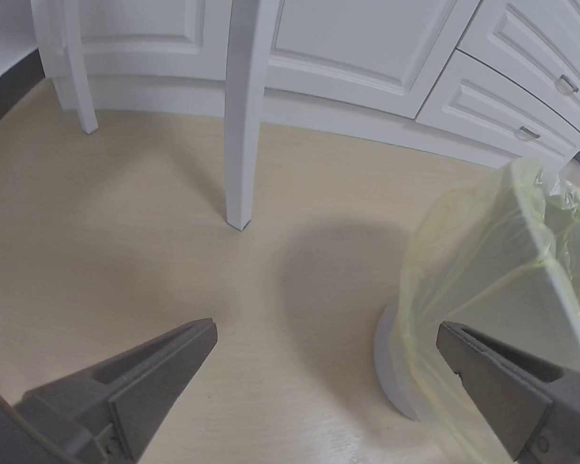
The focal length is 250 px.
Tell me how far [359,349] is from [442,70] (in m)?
0.515

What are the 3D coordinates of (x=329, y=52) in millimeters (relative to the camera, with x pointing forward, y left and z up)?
(350, -59, 309)

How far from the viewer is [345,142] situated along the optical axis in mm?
505

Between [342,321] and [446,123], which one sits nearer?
[342,321]

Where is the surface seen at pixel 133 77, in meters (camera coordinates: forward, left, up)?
(0.372, 0.307, 0.279)

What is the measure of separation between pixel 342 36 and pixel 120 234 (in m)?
0.454

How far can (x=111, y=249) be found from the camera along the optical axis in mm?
288

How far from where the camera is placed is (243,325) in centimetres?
27.4

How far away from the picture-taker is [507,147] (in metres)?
0.515

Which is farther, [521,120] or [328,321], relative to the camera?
[521,120]

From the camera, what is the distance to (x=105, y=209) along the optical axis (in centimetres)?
31.6

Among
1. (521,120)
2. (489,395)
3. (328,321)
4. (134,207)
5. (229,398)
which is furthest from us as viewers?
(521,120)

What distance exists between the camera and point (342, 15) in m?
0.294

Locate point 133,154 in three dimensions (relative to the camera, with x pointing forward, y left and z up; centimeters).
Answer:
(38.0, 27.5, 12.6)

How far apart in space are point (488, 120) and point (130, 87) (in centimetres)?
81.5

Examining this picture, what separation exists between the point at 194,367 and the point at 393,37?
1.631 feet

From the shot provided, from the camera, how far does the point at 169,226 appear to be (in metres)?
0.324

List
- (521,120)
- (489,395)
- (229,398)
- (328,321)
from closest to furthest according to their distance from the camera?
(489,395) < (229,398) < (328,321) < (521,120)

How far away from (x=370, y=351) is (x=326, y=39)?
474 millimetres

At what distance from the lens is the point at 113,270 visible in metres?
0.276

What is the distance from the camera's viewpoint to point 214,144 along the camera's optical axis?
1.399 feet

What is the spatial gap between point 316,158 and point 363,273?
24.1cm

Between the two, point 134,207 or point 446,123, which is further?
point 446,123
